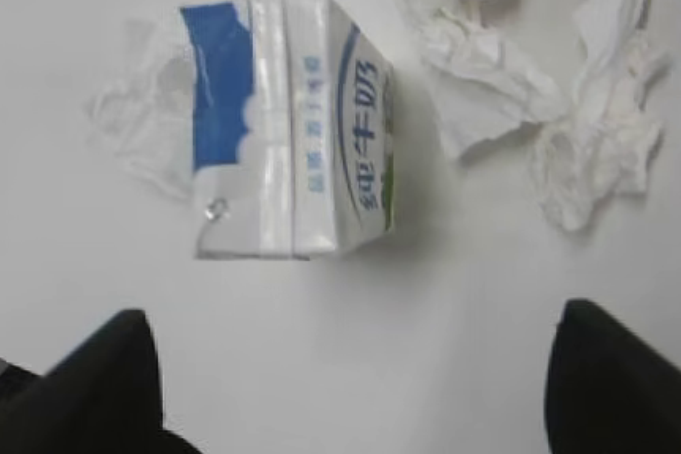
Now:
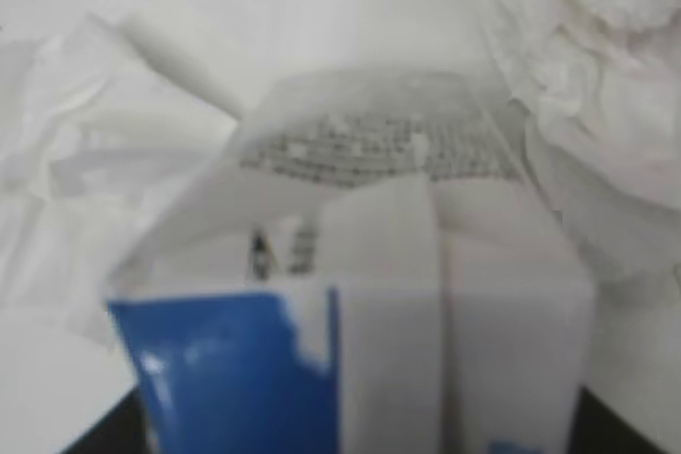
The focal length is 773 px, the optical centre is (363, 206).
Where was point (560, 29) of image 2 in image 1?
[440, 12]
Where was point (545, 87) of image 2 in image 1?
[429, 38]
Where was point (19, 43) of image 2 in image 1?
[151, 20]
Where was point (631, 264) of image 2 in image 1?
[477, 135]
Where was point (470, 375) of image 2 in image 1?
moved
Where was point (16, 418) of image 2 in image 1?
[111, 268]
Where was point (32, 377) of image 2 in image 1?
[126, 238]
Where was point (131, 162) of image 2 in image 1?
hidden
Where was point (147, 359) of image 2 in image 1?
moved
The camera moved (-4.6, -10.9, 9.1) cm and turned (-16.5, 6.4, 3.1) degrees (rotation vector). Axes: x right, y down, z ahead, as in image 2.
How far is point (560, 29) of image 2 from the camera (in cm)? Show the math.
In image 1: (440, 12)
Lens distortion: small
Corrected for the turn = (440, 12) rotated by (16.5, -6.4, -3.1) degrees = (339, -252)
Parallax in y = -252 - 29 = -281 px
Pixels from centre = -252 - 206 = -458 px
Depth = (focal length * move down - pixels from centre * move ahead) / parallax = (773 * (-10.9) - (-458) * 9.1) / (-281) = (-8425.7 - (-4167.8)) / (-281) = -4257.9 / (-281) = 15.2 cm
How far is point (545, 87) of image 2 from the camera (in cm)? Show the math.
In image 1: (429, 38)
Lens distortion: small
Corrected for the turn = (429, 38) rotated by (16.5, -6.4, -3.1) degrees = (328, -219)
Parallax in y = -219 - 87 = -306 px
Pixels from centre = -219 - 206 = -425 px
Depth = (focal length * move down - pixels from centre * move ahead) / parallax = (773 * (-10.9) - (-425) * 9.1) / (-306) = (-8425.7 - (-3867.5)) / (-306) = -4558.2 / (-306) = 14.9 cm
